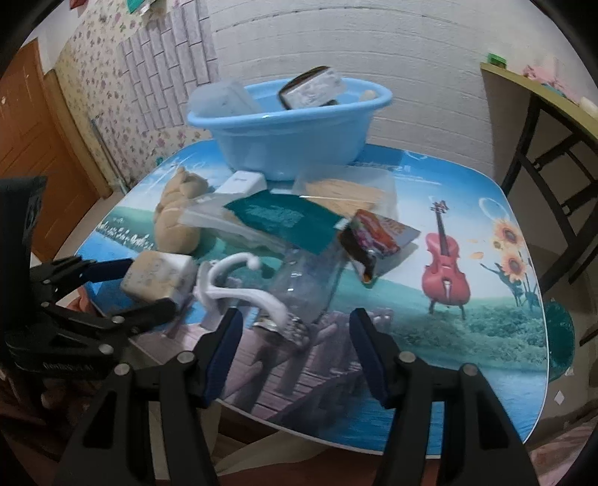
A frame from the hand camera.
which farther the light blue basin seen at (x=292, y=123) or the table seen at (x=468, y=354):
The light blue basin.
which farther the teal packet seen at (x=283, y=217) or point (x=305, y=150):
Point (x=305, y=150).
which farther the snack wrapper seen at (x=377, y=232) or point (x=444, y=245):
Point (x=444, y=245).
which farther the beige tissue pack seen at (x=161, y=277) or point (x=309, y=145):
Point (x=309, y=145).
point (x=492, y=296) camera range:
13.8 cm.
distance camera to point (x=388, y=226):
15.9 cm.
